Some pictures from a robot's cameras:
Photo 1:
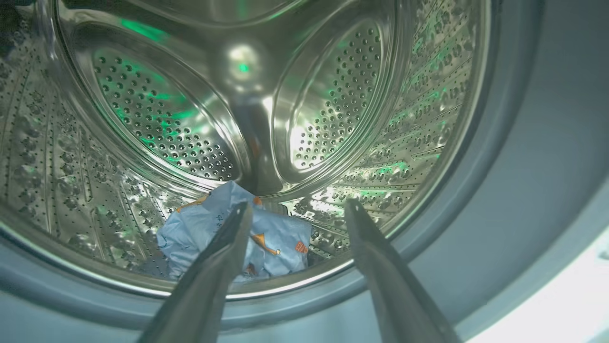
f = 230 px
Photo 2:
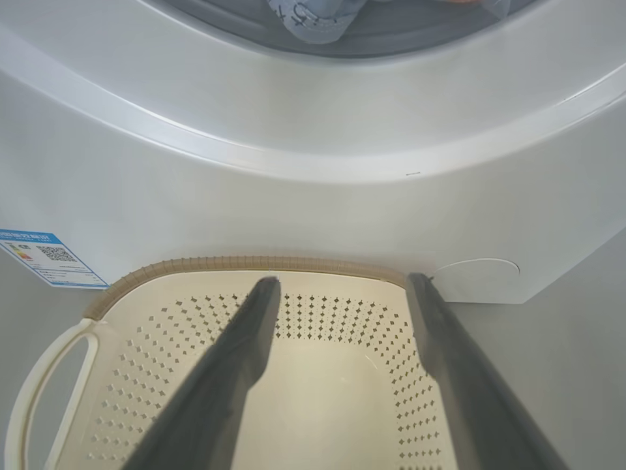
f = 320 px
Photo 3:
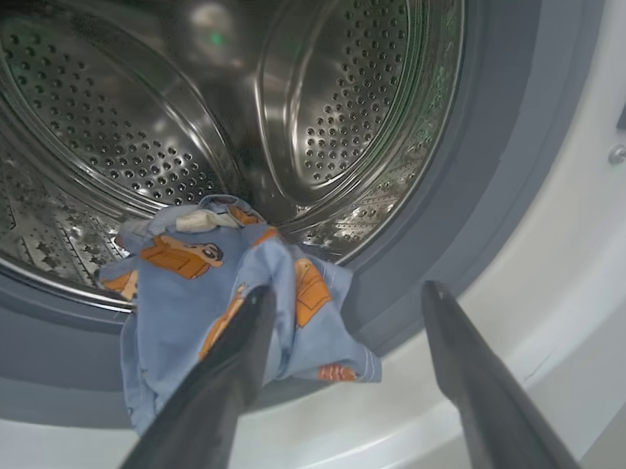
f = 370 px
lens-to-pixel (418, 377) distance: 205 millimeters.
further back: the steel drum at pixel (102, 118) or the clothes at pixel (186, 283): The steel drum.
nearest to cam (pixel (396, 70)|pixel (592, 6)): Pixel (592, 6).
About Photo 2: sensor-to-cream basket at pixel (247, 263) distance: 300 millimeters.
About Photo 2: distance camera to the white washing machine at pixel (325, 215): 270 millimeters.
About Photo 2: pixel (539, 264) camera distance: 311 millimeters.
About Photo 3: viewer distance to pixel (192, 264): 242 millimeters.
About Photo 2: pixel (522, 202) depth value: 237 millimeters.
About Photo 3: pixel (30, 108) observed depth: 416 millimeters.
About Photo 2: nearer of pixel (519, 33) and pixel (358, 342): Pixel (519, 33).
